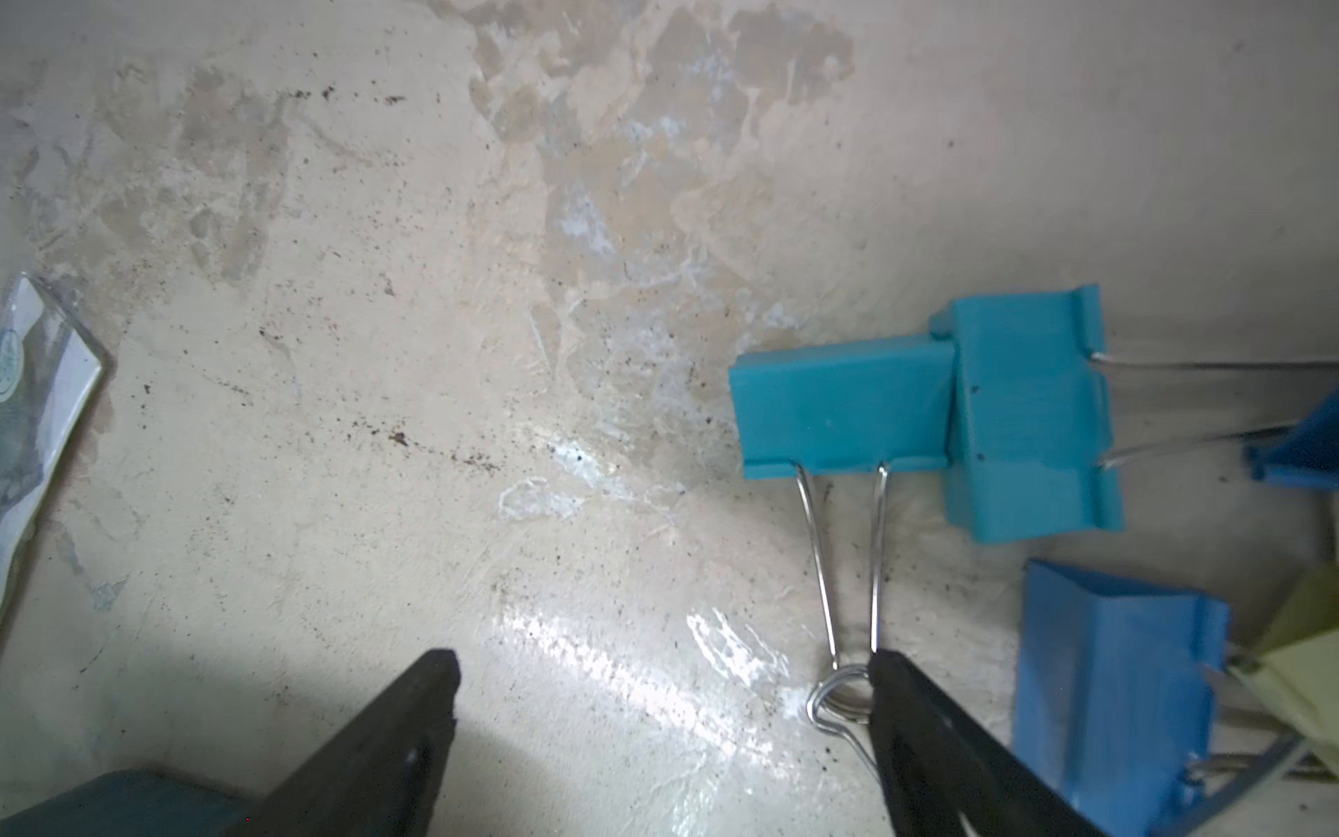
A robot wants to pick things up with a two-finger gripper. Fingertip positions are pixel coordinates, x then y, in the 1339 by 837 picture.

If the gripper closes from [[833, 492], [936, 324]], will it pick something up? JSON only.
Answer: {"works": false, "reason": "too_narrow"}

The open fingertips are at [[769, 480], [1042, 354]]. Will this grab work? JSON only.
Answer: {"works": false, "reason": "too_narrow"}

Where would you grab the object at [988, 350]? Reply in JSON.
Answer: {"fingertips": [[882, 276], [909, 568]]}

